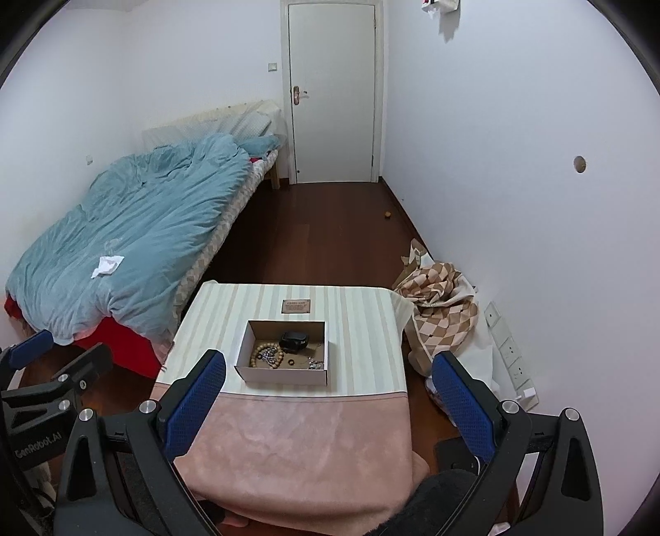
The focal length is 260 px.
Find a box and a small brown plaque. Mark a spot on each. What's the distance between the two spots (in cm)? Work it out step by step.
Box: pixel (260, 332), depth: about 56.4 cm
Small brown plaque: pixel (289, 306), depth: about 66.7 cm
Difference across the image: about 7.5 cm
Depth difference = 66.7 - 56.4 = 10.3 cm
Distance = sqrt(difference across the image^2 + depth difference^2) = sqrt(7.5^2 + 10.3^2) = 12.7 cm
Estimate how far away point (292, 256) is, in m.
1.582
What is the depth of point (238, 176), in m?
1.227
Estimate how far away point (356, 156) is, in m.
2.354
